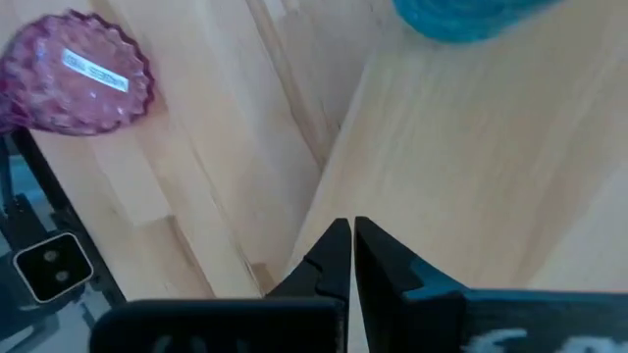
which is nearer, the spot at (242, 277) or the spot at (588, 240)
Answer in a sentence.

Weighing the spot at (242, 277) against the spot at (588, 240) for camera distance, the nearer is the spot at (588, 240).

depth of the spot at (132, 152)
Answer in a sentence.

From the lens, the spot at (132, 152) is about 24.0 centimetres away.

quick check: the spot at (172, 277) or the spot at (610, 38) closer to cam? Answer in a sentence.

Between the spot at (172, 277) and the spot at (610, 38), the lens is nearest to the spot at (610, 38).

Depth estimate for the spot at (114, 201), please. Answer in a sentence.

The camera sees the spot at (114, 201) at a depth of 25.9 centimetres.

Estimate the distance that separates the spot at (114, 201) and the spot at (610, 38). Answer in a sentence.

A straight line from the spot at (114, 201) to the spot at (610, 38) would be 31.9 centimetres long.

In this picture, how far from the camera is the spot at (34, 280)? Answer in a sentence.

From the viewpoint of this photo, the spot at (34, 280) is 23.3 centimetres away.

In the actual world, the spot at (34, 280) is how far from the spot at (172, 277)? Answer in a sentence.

A straight line from the spot at (34, 280) to the spot at (172, 277) would be 9.3 centimetres long.

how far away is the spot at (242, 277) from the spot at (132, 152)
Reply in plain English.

Straight-line distance, the spot at (132, 152) to the spot at (242, 277): 12.7 centimetres.

